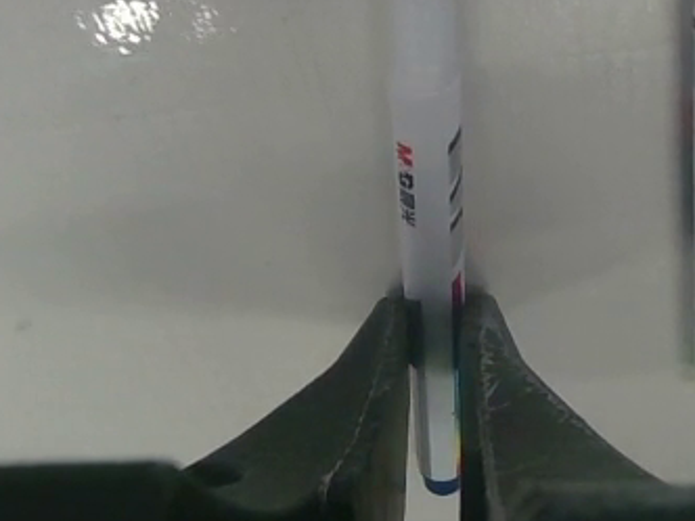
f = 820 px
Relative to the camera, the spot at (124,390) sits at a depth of 17.3 centimeters.
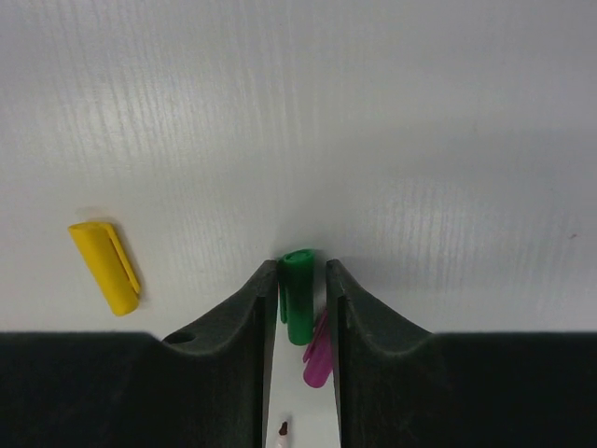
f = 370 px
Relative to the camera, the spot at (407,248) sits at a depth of 14.5 centimeters.
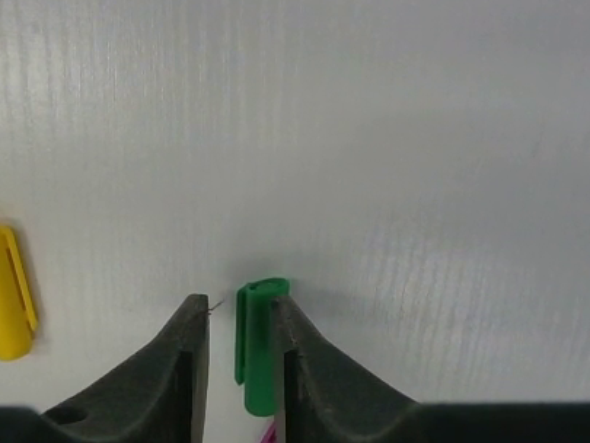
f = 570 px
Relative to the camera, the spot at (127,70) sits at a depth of 14.5 centimeters.
